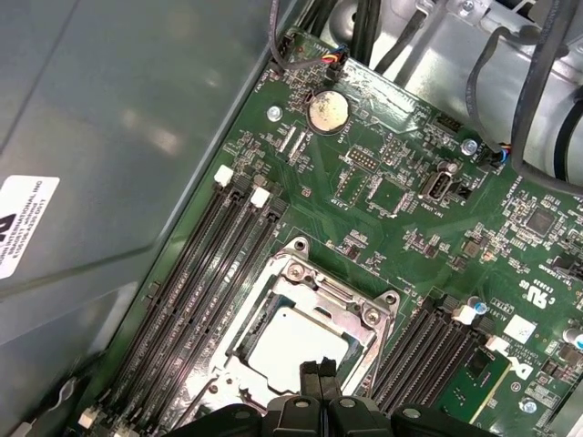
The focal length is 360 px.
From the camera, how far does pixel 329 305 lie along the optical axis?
185mm

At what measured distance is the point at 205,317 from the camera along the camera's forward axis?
196mm

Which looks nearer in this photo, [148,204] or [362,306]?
[148,204]

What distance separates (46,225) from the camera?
0.096m

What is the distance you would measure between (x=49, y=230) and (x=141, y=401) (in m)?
0.141

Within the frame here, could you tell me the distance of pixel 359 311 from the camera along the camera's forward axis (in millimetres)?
186

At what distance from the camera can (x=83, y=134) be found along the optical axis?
9.1cm

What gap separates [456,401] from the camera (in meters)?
0.176

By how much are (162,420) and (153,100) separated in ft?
0.577

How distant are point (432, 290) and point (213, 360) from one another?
0.123 metres

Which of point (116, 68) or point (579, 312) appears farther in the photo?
point (579, 312)

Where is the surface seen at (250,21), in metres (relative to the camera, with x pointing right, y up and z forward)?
(-0.016, 0.082, 0.145)

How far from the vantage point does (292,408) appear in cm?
10.3

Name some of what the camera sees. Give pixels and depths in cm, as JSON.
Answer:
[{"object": "cpu cover", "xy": [321, 284], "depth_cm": 18.6}, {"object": "silvery cpu", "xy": [291, 344], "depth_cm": 18.6}]

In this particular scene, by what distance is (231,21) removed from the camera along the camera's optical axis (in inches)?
5.18

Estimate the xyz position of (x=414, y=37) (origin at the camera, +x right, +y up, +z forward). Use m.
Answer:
(0.068, 0.101, 0.194)

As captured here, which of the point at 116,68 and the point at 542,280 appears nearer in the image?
the point at 116,68

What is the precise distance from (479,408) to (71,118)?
18.8cm
